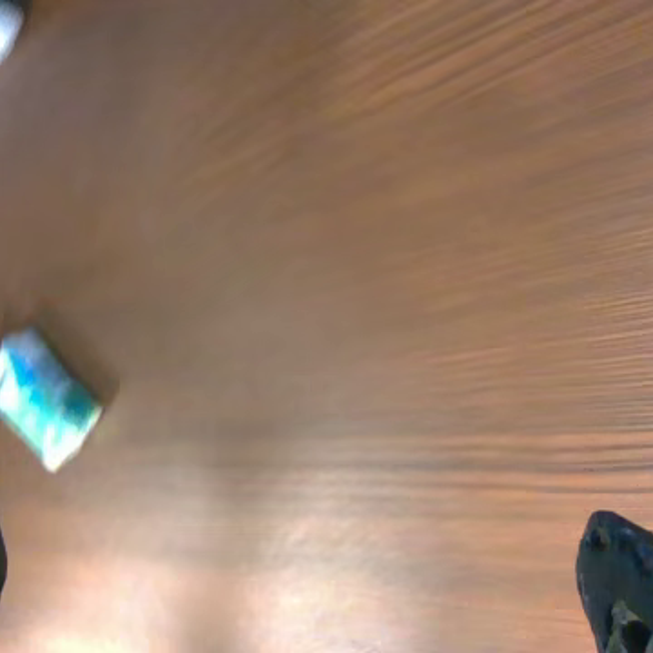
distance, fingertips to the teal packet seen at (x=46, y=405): 31.7 centimeters
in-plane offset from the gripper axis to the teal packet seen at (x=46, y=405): 15.5 centimeters left, 13.0 centimeters down
